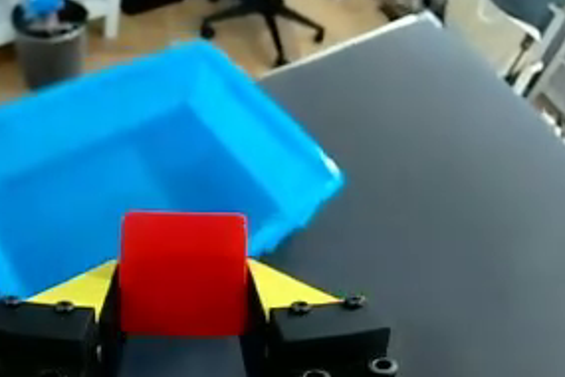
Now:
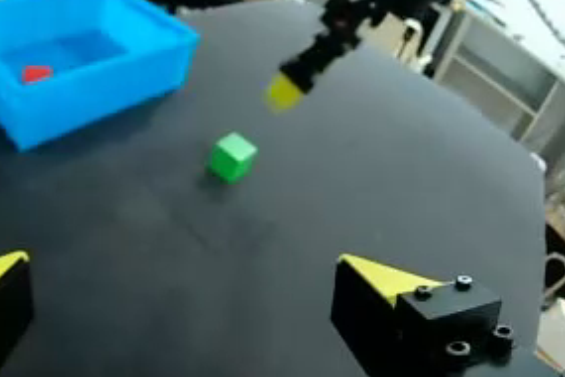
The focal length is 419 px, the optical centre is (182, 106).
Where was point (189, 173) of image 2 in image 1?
out of view
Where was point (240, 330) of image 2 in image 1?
out of view
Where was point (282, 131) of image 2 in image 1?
[426, 293]
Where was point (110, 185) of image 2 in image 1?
out of view
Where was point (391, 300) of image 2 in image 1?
out of view
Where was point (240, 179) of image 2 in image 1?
out of view
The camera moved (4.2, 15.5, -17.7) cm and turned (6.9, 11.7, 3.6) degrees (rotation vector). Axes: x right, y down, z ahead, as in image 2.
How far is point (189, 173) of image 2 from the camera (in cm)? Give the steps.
Same point in image 1: out of view, so can't triangulate
Depth ≈ 38.9 cm
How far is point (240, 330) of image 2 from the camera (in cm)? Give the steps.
Same point in image 1: out of view, so can't triangulate
Depth ≈ 26.8 cm
